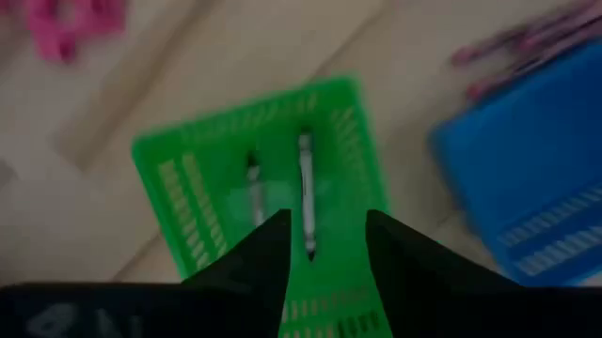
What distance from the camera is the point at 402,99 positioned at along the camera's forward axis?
0.663 feet

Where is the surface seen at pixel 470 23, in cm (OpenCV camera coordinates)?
(10.8, -9.6, 19.4)

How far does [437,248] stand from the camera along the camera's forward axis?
0.246 ft

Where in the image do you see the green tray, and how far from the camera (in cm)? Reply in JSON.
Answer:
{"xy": [280, 188], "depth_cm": 20.7}

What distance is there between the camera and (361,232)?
0.699ft

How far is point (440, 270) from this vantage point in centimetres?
6.4

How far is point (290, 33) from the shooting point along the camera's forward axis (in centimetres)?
19.1

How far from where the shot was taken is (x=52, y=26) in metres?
0.174

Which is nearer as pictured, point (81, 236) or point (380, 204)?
point (380, 204)

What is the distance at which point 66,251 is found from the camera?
213 mm

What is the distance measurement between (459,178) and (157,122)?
202mm

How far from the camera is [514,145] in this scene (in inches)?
8.24

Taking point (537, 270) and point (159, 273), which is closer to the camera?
point (537, 270)

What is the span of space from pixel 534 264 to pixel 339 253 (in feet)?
0.409

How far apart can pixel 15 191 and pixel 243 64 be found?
0.176 m

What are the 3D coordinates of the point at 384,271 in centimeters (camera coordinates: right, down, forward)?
(2.3, 2.9, 8.8)

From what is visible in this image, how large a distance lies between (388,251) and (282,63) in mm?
147
